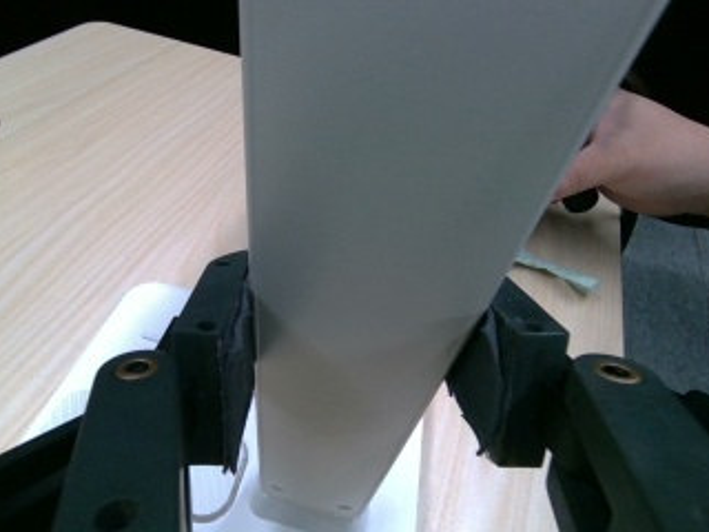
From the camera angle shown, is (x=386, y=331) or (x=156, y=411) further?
(x=386, y=331)

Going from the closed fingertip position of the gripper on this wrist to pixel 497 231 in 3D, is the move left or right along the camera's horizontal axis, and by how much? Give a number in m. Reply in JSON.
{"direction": "right", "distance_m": 0.021}

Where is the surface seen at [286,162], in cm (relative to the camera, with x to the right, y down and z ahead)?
(-0.9, -1.4, 6.5)

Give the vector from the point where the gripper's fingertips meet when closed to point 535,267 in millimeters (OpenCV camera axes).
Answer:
(123, -6, 227)

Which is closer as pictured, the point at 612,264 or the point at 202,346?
the point at 202,346

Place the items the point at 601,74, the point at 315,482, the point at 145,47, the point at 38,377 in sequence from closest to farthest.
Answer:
the point at 601,74
the point at 315,482
the point at 38,377
the point at 145,47

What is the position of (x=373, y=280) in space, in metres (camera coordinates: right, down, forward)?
(0.003, 0.002, 0.079)

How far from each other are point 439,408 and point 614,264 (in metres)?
0.19

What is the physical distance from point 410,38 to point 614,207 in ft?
1.34

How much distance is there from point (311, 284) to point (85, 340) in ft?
0.72

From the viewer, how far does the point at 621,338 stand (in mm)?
306

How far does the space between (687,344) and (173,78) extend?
130.9 cm

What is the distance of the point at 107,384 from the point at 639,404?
71 millimetres

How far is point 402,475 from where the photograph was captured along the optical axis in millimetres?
225

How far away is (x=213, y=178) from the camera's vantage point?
1.190 feet

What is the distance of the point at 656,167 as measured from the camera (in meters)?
0.31

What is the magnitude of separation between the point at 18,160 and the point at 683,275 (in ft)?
5.25

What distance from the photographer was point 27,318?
0.817ft

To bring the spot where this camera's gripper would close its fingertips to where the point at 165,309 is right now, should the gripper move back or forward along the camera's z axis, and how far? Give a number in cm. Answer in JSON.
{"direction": "forward", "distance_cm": 15.5}

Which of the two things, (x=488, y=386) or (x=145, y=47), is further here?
(x=145, y=47)

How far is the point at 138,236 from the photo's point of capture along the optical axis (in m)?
0.31

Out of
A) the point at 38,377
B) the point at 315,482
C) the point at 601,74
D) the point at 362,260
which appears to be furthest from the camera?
the point at 38,377

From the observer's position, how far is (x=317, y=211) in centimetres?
7.0

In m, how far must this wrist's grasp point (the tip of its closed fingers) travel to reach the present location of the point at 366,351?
0.02

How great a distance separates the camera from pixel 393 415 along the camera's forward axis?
0.368ft

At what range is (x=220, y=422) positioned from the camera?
75 millimetres

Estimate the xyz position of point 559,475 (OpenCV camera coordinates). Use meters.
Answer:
(0.031, 0.032, 0.075)
